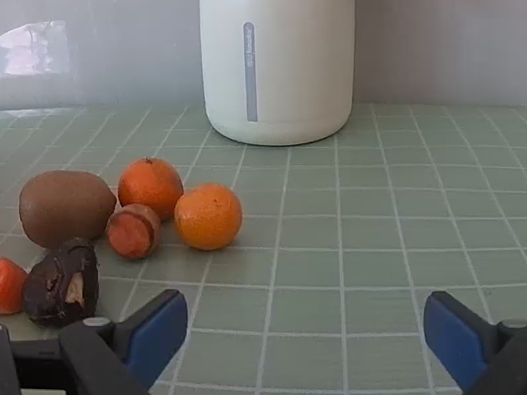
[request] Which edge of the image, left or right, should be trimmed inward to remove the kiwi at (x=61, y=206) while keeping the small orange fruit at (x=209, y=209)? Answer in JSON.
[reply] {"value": "left"}
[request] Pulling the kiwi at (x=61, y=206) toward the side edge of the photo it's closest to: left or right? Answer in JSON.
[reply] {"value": "left"}
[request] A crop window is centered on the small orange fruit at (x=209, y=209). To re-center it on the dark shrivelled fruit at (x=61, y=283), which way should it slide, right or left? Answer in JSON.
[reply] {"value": "left"}
